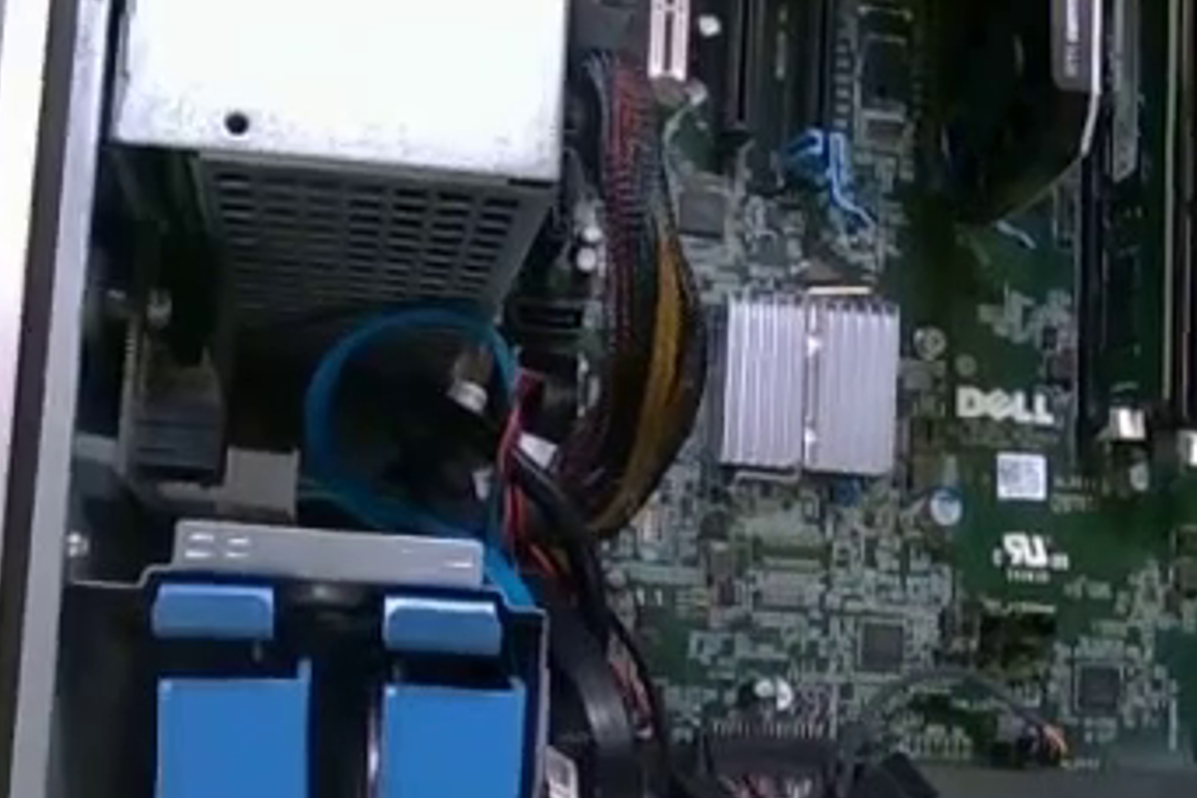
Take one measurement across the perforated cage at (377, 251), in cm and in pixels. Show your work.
Actual size ≈ 5.0 cm
Endpoints: (212, 237), (519, 263)
Apparent size = √((519 − 212)² + (263 − 237)²) = 308 px
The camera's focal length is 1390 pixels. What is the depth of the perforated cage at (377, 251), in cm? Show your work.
Distance = focal length × actual size / apparent size = 1390 × 5.0 / 308 = 22.6 cm
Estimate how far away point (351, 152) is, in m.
0.191
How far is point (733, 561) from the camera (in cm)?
34.0
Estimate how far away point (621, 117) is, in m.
0.268
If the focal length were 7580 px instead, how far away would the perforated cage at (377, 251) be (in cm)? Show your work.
Distance = focal length × actual size / apparent size = 7580 × 5.0 / 308 = 123.1 cm
